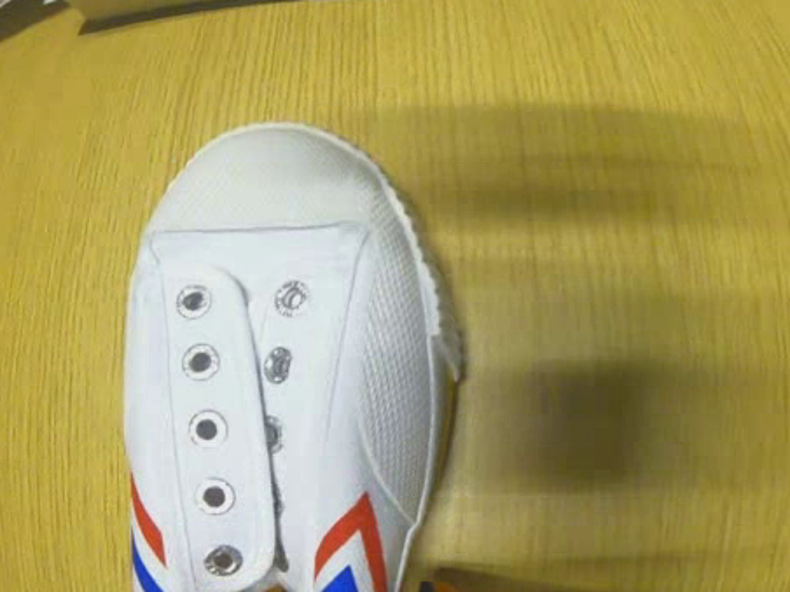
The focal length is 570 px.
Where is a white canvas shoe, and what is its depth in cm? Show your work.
Location: (273, 414)
Endpoints: (133, 479), (436, 479)
Size in pixels = 436 - 133 = 303 px
Real size ~ 7.7 cm
Depth = focal length * real size / size in pixels = 570 * 7.7 / 303 = 14.5 cm
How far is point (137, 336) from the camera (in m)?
0.141
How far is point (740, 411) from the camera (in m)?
0.145
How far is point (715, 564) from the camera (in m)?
0.141
